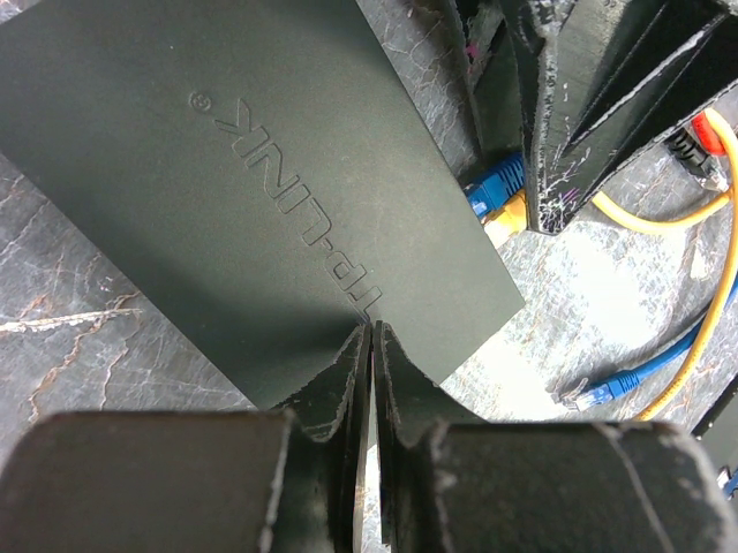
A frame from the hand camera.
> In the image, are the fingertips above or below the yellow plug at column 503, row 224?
below
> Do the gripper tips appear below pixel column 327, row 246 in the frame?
yes
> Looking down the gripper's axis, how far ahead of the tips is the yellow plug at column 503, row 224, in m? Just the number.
0.05
